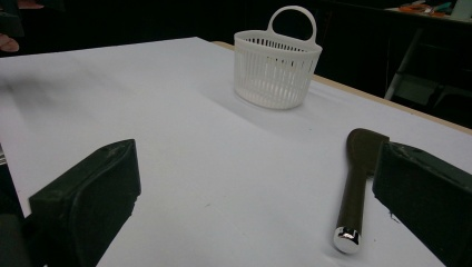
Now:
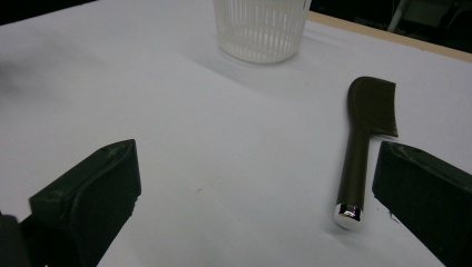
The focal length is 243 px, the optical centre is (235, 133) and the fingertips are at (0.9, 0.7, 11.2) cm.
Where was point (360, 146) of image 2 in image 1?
[357, 182]
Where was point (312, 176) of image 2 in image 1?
[313, 204]
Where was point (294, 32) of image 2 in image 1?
[300, 88]
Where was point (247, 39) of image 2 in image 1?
[260, 88]
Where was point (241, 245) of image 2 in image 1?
[244, 257]
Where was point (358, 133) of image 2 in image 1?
[356, 171]
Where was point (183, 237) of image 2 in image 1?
[188, 245]
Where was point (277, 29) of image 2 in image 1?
[286, 84]
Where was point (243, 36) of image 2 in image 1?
[256, 85]
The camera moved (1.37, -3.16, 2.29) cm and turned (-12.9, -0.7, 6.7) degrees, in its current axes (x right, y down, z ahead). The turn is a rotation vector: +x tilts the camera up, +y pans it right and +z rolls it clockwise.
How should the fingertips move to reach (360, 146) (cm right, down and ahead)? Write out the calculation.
In image 1: (357, 182)
Lens distortion: small
Without the rotation = (357, 182) rotated by (12.9, 0.7, -6.7) degrees = (361, 112)
Disparity in y = 112 - 146 = -34 px
Pixels from centre = 112 - 133 = -21 px
Depth = (focal length * move down - pixels from centre * move ahead) / disparity = (243 * (-3.16) - (-21) * 2.29) / (-34) = (-767.88 - (-48.09)) / (-34) = -719.79 / (-34) = 21.2 cm
Right of the camera = (x - centre x) * depth / focal length = (360 - 235) * 21.2 / 243 = 10.9 cm
Down from the camera = (y - centre y) * depth / focal length = (146 - 133) * 21.2 / 243 = 1.1 cm
From the fingertips = (right, down, depth) - fingertips = (10.9, 1.1, 21.2) - (0.9, 0.7, 11.2) = (10.0, 0.4, 10.0) cm
Would the fingertips close on that exact spot? no
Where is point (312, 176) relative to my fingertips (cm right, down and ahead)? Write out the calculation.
In image 1: (313, 204)
Lens distortion: small
Without the rotation = (313, 204) rotated by (12.9, 0.7, -6.7) degrees = (318, 138)
Disparity in y = 138 - 176 = -38 px
Pixels from centre = 138 - 133 = 5 px
Depth = (focal length * move down - pixels from centre * move ahead) / disparity = (243 * (-3.16) - 5 * 2.29) / (-38) = (-767.88 - 11.45) / (-38) = -779.33 / (-38) = 20.5 cm
Right of the camera = (x - centre x) * depth / focal length = (312 - 235) * 20.5 / 243 = 6.5 cm
Down from the camera = (y - centre y) * depth / focal length = (176 - 133) * 20.5 / 243 = 3.6 cm
From the fingertips = (right, down, depth) - fingertips = (6.5, 3.6, 20.5) - (0.9, 0.7, 11.2) = (5.6, 2.9, 9.3) cm
Would the fingertips close on that exact spot? no
